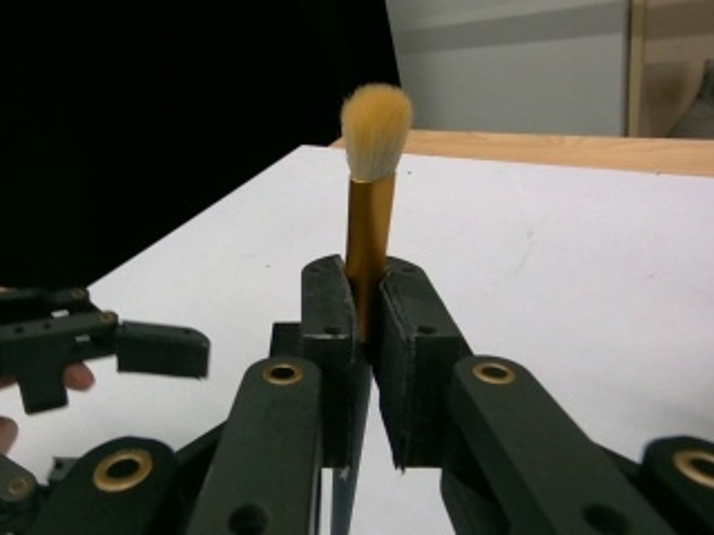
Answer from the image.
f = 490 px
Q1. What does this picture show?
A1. A black robotic gripper holds a soft-bristled brush above a white tabletop, with part of another gripper and some fingertips at the left.

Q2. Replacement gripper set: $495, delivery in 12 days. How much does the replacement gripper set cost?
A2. $495

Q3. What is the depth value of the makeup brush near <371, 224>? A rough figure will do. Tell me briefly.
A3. It's 0.09m away.

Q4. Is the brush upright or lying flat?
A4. Upright

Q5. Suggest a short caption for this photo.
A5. Robot gripper holding a brush

